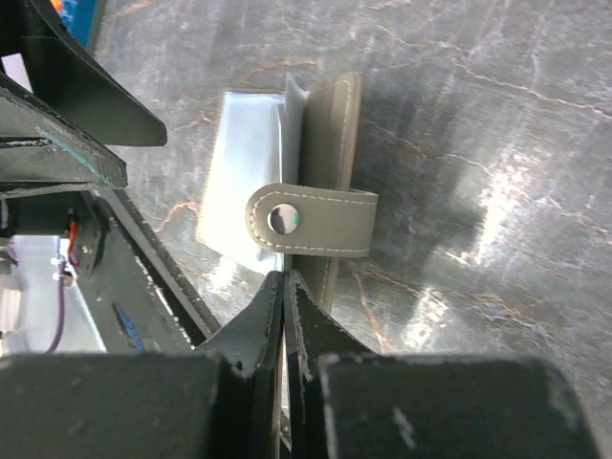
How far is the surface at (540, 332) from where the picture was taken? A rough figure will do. 0.14 meters
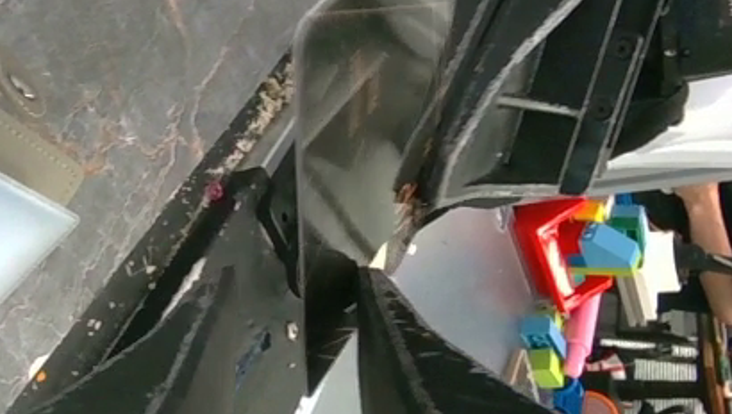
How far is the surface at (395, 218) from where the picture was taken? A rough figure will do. 0.16 meters
